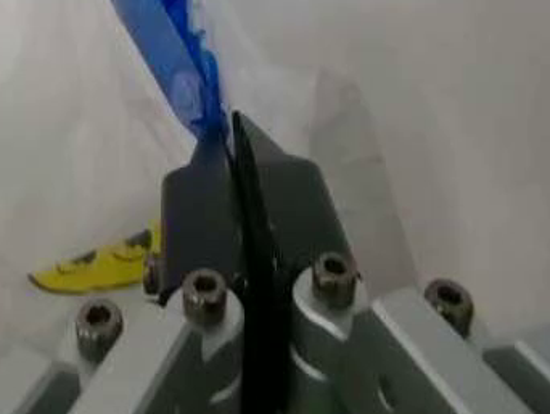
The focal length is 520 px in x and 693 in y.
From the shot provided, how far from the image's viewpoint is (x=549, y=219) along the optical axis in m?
0.510

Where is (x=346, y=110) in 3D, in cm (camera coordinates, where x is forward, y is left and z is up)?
(48.1, -6.1, 6.5)

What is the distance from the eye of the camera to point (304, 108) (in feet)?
1.579

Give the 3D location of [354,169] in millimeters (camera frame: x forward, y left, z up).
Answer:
(509, -71, 27)

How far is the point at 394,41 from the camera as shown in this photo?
0.446 metres

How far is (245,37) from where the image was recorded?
45.7 cm

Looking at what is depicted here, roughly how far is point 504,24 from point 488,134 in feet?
0.243

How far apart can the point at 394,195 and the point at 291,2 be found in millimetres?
171

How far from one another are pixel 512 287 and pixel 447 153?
0.429 feet

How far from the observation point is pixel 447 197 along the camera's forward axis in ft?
1.679

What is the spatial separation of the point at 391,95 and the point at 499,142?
0.093m

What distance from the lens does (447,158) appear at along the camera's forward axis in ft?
1.616

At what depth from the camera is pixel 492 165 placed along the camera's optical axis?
0.491m

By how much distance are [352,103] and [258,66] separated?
0.284 feet

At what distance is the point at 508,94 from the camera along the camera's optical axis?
1.503 feet

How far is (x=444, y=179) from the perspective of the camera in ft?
1.652

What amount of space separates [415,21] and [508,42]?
0.070 m

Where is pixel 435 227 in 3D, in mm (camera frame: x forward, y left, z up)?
(529, -145, -13)
